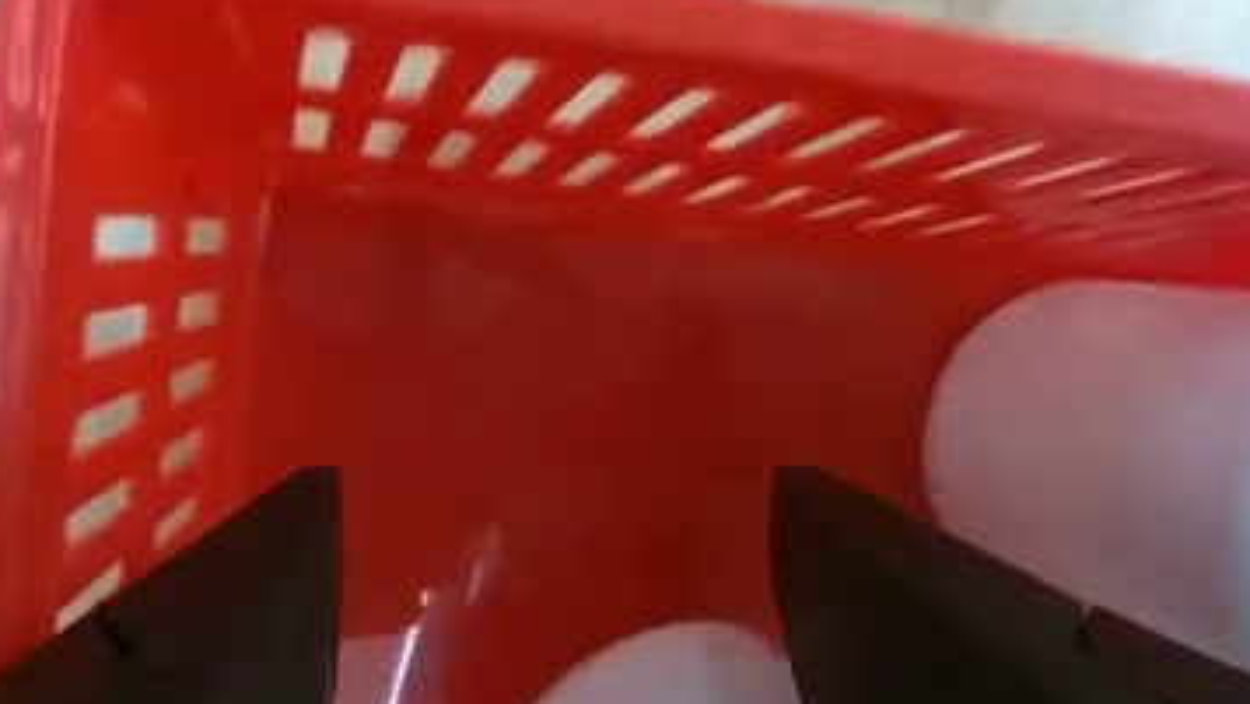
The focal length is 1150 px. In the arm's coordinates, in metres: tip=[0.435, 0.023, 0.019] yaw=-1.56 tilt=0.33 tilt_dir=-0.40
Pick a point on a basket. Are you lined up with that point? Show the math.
Basket: pixel (540, 236)
Where the gripper would land: (549, 491)
Gap right in the image ≈ -0.002 m
Gap up in the image ≈ 0.029 m
Image right, in the arm's axes = (cos(yaw), sin(yaw)) = (cos(-1.56), sin(-1.56)) = (0.011, -1.000)
Image up, in the arm's axes = (-sin(yaw), cos(yaw)) = (1.000, 0.011)
Move = gap right × image right + gap up × image up = -0.002 × (0.011, -1.000) + 0.029 × (1.000, 0.011) = (0.029, 0.002) m
Target = tip + move = (0.435, 0.023) + (0.029, 0.002) = (0.464, 0.025) m
Length of the move = √(0.029² + 0.002²) = 0.029 m
Lined up (within 0.02 m)? 0.029 ≥ 0.02, so no
